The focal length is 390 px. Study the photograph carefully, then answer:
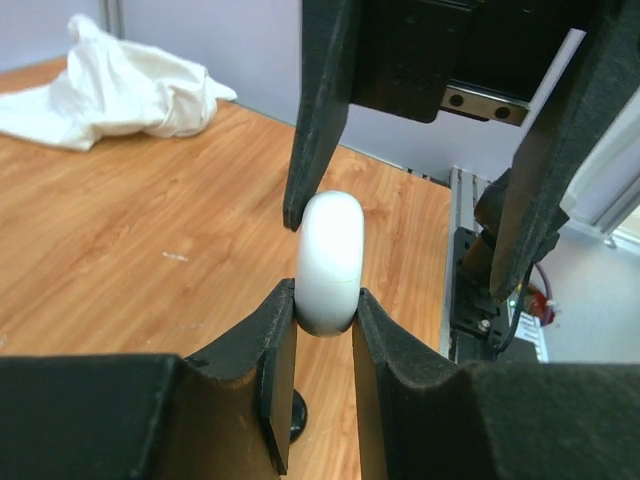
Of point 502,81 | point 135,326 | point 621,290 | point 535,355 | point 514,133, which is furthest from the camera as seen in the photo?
point 514,133

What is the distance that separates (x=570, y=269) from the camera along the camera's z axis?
0.597 meters

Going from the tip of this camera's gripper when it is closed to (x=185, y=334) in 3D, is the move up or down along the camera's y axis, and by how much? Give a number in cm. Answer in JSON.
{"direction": "down", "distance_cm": 6.3}

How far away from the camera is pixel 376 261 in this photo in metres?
0.489

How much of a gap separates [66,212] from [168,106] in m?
0.205

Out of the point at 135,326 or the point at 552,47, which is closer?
the point at 552,47

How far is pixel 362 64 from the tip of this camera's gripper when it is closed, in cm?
9.5

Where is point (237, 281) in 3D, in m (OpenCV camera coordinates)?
(-0.092, 0.039, 0.406)

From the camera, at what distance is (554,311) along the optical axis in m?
0.503

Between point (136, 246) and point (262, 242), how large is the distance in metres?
0.135

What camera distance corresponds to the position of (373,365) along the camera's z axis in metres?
0.076

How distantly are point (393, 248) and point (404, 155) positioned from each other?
322 millimetres

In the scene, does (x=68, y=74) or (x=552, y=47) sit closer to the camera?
(x=552, y=47)

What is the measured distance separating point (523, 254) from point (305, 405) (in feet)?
0.809

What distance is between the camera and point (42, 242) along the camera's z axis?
0.377 meters

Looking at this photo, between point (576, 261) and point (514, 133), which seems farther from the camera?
point (514, 133)

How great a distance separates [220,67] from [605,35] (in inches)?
30.65

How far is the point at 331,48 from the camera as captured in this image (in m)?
0.121

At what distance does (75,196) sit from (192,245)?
14.6cm

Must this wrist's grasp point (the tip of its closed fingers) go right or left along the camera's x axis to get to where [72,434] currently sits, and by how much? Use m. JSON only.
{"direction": "left", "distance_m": 0.019}

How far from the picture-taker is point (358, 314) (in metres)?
0.112

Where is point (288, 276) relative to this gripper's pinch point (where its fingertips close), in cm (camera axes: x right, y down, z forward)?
(-4.1, 1.8, 28.3)

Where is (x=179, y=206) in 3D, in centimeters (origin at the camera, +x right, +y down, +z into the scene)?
(-17.6, -4.4, 46.7)

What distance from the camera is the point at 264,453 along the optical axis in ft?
0.245

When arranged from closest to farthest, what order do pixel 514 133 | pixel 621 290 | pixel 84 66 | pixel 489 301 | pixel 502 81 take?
pixel 502 81, pixel 489 301, pixel 84 66, pixel 621 290, pixel 514 133

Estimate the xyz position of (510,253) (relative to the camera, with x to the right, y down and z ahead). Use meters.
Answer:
(0.057, 0.003, 0.120)

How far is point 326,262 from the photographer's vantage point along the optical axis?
11.2cm
